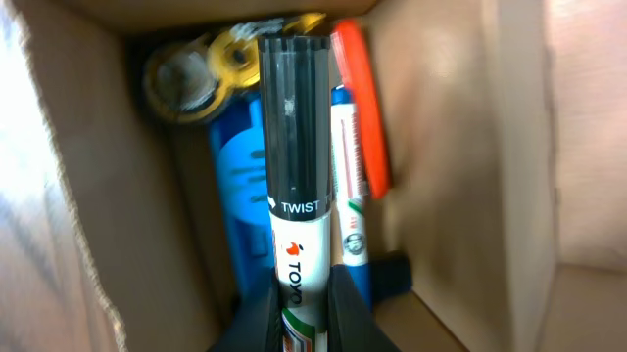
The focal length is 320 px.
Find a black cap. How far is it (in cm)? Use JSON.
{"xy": [292, 55], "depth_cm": 6.2}
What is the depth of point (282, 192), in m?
0.073
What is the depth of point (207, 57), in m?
0.149
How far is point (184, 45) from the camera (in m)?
0.149
